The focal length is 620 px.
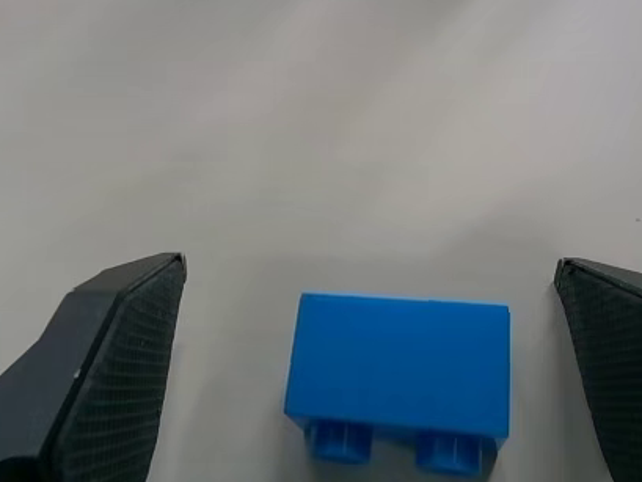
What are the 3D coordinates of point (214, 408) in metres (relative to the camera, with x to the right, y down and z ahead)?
(-0.018, 0.028, 0.103)

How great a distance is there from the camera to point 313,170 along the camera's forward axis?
0.404 feet

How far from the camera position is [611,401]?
8.5 cm

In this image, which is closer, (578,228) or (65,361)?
(65,361)

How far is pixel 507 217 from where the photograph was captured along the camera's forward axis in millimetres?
111

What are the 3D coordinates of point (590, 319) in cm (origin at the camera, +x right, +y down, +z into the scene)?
(4.1, 1.2, 9.2)

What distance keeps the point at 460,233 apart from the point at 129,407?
64mm

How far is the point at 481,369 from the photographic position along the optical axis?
0.272 ft

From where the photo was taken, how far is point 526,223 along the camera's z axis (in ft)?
0.359

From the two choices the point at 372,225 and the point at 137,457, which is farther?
the point at 372,225

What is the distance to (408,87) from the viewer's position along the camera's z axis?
129 millimetres

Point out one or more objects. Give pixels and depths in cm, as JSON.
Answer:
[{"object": "blue brick", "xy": [399, 368], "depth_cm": 8.6}]

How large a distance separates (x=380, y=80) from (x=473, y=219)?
3.9cm

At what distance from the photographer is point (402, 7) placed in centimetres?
14.1

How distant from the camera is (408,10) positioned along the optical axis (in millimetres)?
140

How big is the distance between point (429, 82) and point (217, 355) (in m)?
0.070

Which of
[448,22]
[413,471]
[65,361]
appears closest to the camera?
[65,361]
